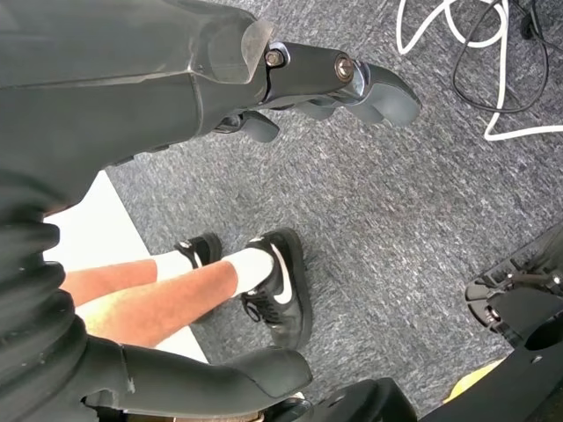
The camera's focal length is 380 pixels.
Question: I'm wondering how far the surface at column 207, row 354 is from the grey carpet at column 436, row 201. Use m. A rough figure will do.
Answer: About 0.88 m.

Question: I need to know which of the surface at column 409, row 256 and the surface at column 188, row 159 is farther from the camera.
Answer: The surface at column 188, row 159.

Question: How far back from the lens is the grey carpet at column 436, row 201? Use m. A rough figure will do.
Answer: About 0.62 m.

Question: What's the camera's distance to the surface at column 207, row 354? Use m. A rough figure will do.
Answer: About 1.19 m.

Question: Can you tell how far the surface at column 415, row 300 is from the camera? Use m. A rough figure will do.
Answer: About 0.68 m.

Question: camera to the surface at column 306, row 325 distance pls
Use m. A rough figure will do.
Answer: About 0.86 m.

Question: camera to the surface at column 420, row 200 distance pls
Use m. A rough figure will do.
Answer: About 0.64 m.

